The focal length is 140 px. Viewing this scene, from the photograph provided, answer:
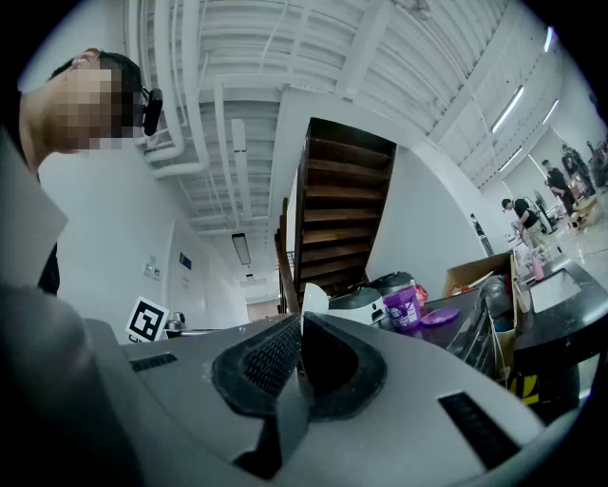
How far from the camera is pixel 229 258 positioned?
10.725 ft

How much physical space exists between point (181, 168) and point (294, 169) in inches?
42.79

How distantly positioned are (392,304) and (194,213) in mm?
2247

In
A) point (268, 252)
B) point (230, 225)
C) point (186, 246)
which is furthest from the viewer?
point (268, 252)

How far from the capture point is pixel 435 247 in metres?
1.264

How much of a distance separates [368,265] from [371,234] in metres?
0.580

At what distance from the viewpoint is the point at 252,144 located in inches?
49.31

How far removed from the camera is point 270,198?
169.2 cm

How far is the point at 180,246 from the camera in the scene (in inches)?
51.74

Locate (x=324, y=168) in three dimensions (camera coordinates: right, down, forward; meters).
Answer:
(0.226, -0.749, 1.356)

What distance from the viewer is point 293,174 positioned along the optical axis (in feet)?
4.785

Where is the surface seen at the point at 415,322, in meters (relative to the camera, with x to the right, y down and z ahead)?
(0.487, 0.346, 0.471)

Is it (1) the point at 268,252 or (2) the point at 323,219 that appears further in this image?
(1) the point at 268,252

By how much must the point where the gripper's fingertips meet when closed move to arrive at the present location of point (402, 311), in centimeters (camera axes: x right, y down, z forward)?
(43.6, 24.3, 39.9)

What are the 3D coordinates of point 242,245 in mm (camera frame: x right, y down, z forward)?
(-1024, 61, 2363)

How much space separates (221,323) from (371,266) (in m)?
2.847

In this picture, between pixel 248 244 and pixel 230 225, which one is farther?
pixel 248 244

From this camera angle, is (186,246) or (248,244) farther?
(248,244)

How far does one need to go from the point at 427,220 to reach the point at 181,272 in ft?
9.162

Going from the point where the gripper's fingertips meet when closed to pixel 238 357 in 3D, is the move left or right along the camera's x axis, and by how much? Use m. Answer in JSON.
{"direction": "left", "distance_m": 0.021}

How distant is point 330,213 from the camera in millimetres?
1691

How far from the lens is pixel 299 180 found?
1412mm

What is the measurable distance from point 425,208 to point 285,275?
207.2 cm

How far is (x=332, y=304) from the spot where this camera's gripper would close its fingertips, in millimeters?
1116

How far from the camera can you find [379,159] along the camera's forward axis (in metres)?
1.529

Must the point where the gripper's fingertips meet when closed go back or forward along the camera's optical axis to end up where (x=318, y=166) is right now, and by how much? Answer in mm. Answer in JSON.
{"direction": "forward", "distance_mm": 1240}

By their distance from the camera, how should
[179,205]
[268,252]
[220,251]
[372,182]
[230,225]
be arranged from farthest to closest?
1. [268,252]
2. [220,251]
3. [230,225]
4. [372,182]
5. [179,205]
